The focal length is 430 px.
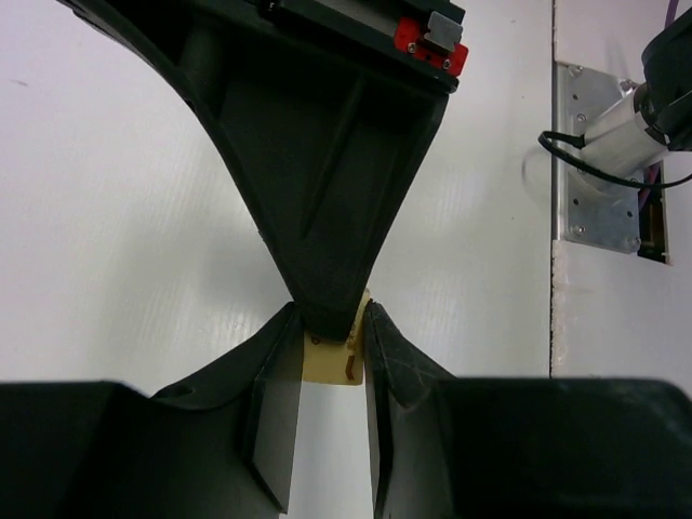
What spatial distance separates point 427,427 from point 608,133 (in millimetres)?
432

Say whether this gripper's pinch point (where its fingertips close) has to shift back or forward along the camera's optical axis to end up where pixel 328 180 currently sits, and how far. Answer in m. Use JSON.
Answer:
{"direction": "back", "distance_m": 0.029}

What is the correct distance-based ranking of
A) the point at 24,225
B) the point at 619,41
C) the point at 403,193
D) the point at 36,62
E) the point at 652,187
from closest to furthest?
the point at 403,193
the point at 24,225
the point at 36,62
the point at 652,187
the point at 619,41

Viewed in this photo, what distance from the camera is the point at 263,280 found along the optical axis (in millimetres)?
341

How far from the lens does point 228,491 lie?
0.067 meters

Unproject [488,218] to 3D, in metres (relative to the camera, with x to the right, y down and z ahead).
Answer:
(0.129, -0.038, 0.395)

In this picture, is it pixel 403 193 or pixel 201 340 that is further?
pixel 201 340

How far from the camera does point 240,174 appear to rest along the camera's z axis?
111 millimetres

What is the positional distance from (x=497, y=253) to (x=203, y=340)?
26.4 cm

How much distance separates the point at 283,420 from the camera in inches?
4.16

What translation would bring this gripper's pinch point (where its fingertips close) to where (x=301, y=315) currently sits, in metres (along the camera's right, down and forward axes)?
(-0.009, -0.001, -0.015)

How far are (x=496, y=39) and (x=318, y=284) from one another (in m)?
0.437

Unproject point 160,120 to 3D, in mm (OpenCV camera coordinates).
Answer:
(-161, -118, 357)

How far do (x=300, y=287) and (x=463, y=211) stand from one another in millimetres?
294

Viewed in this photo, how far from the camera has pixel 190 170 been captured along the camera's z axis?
35.2cm

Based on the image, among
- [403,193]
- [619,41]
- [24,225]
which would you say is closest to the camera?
[403,193]

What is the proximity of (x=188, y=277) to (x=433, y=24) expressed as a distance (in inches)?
11.10

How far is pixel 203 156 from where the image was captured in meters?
0.357

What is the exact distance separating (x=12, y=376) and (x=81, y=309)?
0.060 metres

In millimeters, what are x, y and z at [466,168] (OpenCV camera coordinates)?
(111, -88, 404)

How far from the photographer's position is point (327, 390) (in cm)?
33.0

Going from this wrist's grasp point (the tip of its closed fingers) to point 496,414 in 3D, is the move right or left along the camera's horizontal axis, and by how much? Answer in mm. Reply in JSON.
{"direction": "right", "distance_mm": 18}

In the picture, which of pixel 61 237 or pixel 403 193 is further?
pixel 61 237

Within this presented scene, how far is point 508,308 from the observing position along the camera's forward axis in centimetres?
37.7

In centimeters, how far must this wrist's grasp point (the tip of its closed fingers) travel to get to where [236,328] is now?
20.0

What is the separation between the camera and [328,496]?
312 millimetres
